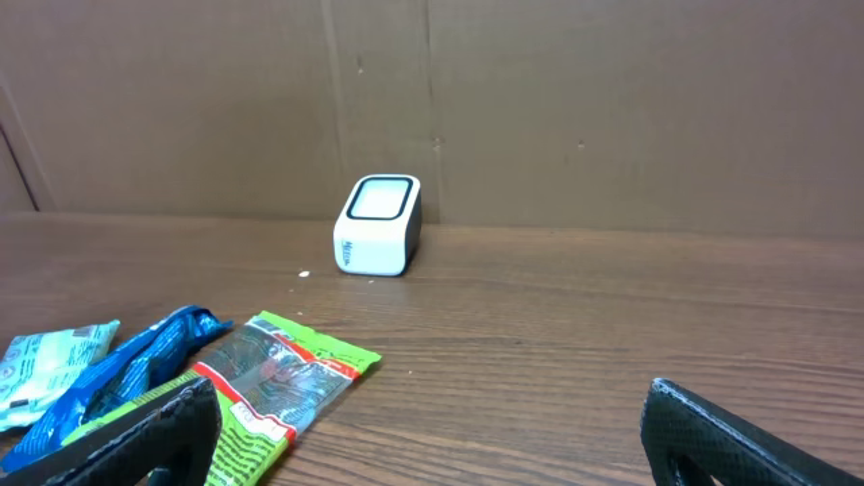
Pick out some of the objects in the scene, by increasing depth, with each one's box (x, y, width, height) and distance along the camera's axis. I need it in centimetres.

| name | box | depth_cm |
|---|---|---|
| green plastic snack bag | [63, 312, 318, 174] | 35.7 |
| blue plastic wrapper | [0, 305, 231, 168] | 36.2 |
| light blue plastic packet | [0, 320, 120, 112] | 36.3 |
| white box-shaped device | [333, 174, 88, 103] | 51.7 |

